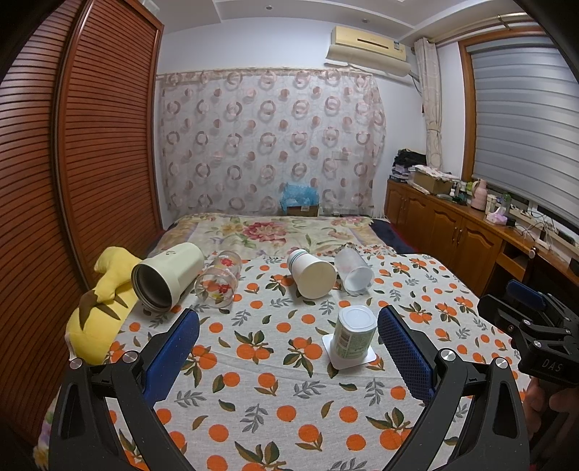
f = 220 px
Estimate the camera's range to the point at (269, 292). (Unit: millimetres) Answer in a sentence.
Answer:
The point at (269, 292) lies at roughly 393 millimetres from the camera.
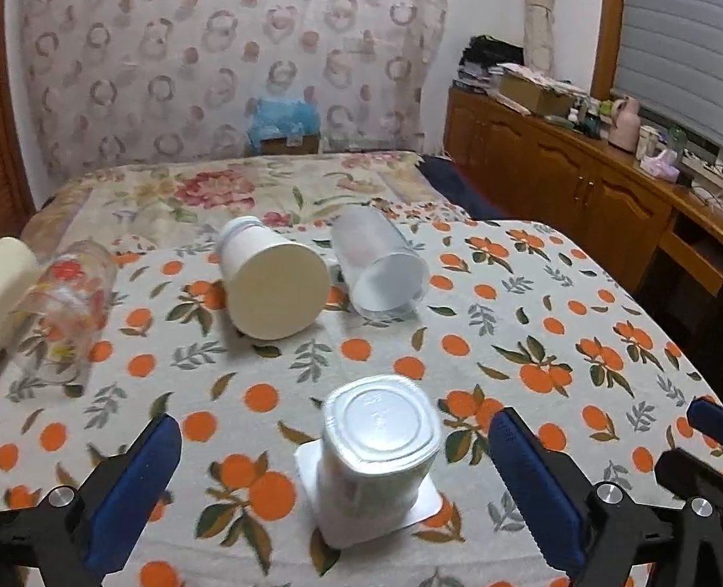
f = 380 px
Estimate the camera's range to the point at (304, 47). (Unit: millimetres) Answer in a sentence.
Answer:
The point at (304, 47) lies at roughly 1727 millimetres from the camera.
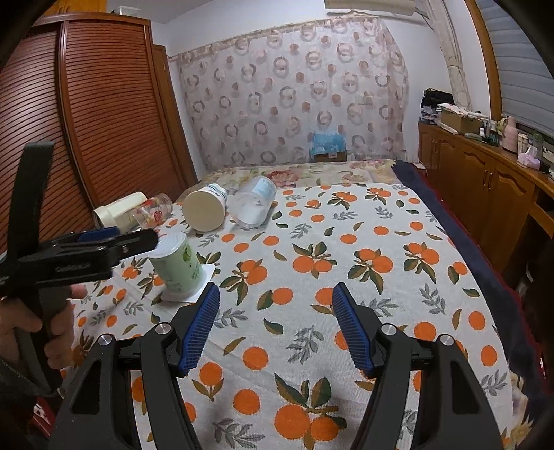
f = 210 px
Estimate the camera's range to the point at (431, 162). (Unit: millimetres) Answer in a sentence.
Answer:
The point at (431, 162) lies at roughly 1531 millimetres from the camera.
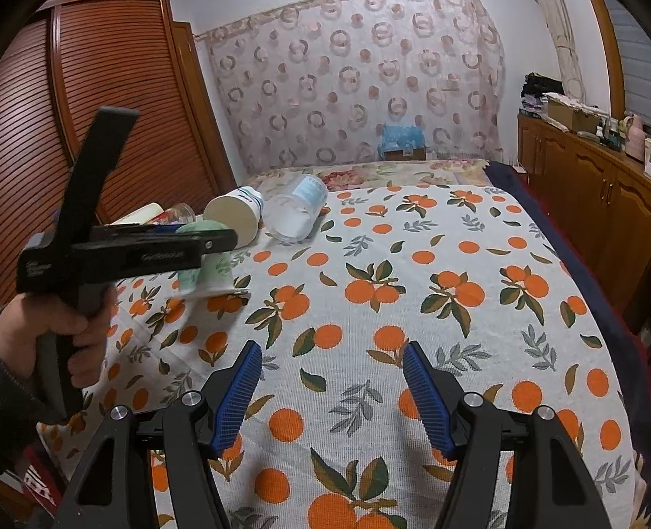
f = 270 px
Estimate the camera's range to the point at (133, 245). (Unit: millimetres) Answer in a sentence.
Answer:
The point at (133, 245) lies at roughly 114 millimetres from the camera.
